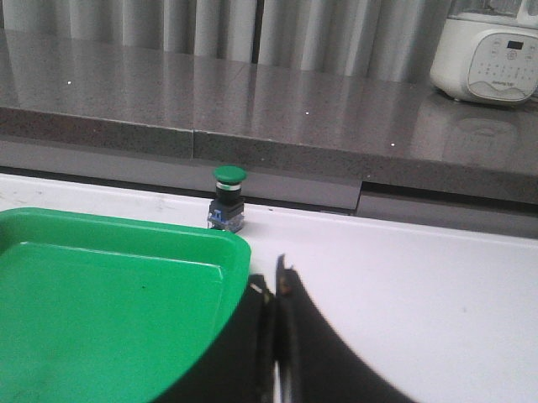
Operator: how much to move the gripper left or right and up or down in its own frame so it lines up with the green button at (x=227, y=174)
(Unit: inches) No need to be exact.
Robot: The gripper should go 2 in to the left and 3 in down.
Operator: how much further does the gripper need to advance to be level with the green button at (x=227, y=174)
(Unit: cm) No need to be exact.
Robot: 34 cm more.
